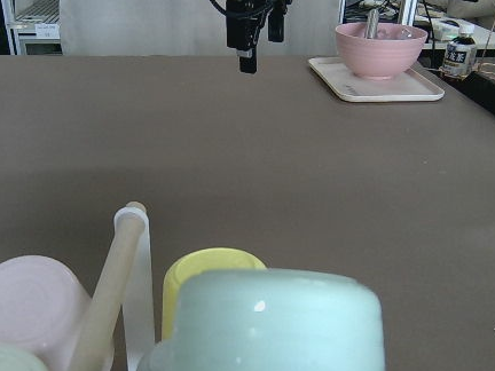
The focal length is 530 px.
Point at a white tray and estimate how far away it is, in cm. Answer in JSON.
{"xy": [407, 87], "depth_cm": 111.1}
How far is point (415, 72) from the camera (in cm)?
118.9
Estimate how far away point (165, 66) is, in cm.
124.9
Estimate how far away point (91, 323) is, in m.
0.23
